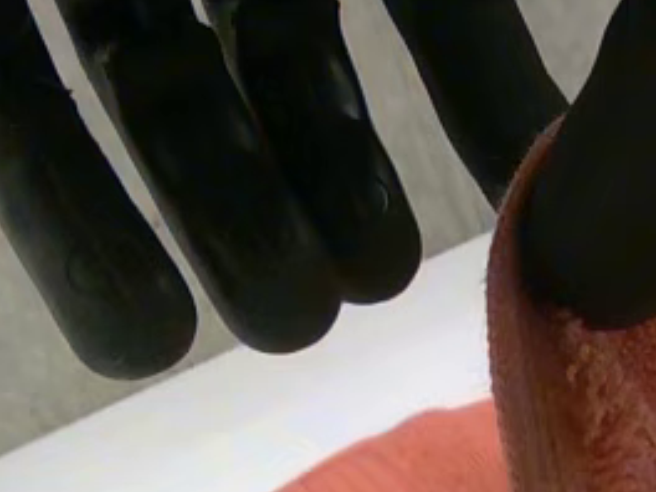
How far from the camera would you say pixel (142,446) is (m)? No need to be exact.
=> 0.56 m.
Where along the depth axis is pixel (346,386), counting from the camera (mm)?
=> 524 mm.
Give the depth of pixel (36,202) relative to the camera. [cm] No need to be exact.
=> 12 cm.
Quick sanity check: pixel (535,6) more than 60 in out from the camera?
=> No.
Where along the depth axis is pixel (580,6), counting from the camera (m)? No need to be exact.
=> 0.71 m.
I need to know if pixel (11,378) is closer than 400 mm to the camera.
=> No.
